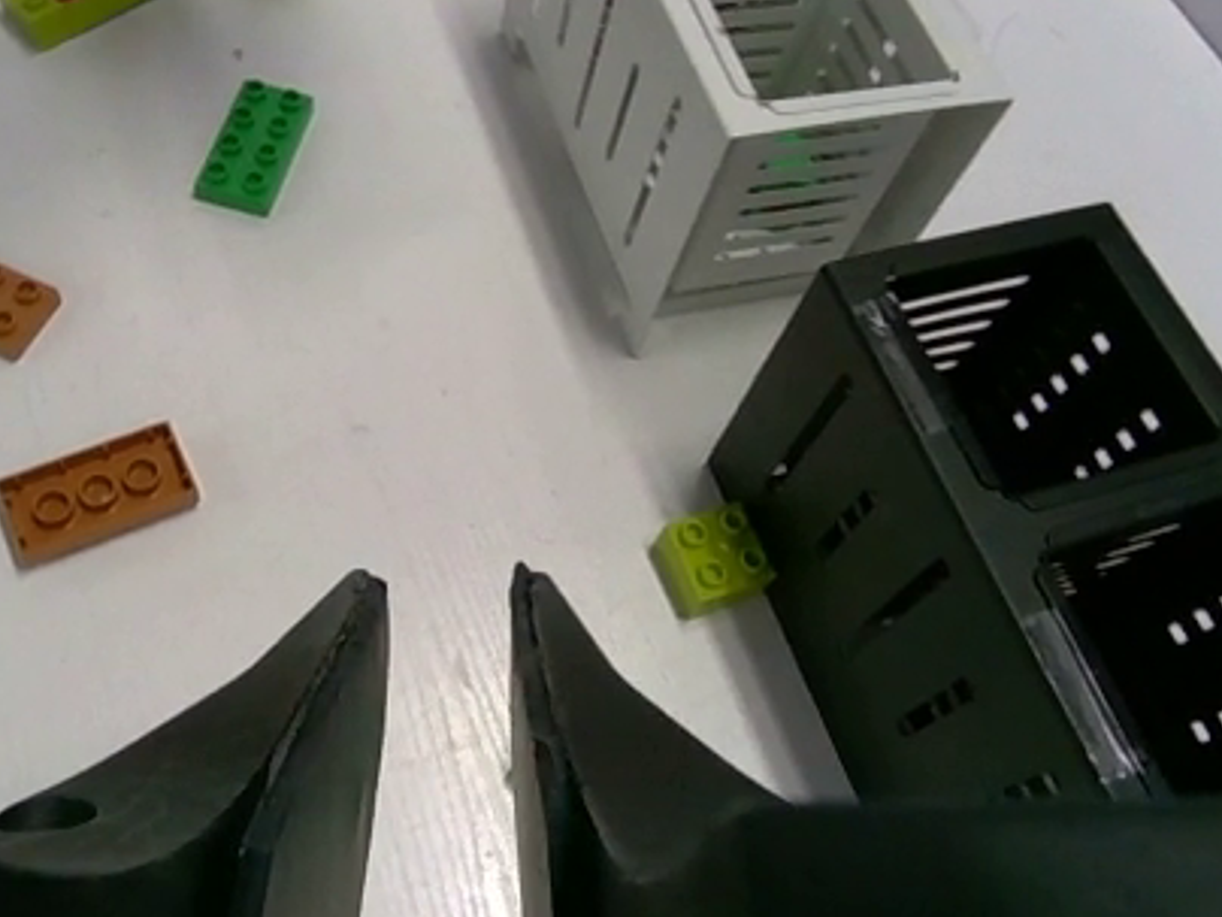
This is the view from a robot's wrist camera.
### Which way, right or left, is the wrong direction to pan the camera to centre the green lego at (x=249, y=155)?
right

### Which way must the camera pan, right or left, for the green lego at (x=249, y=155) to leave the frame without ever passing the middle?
right

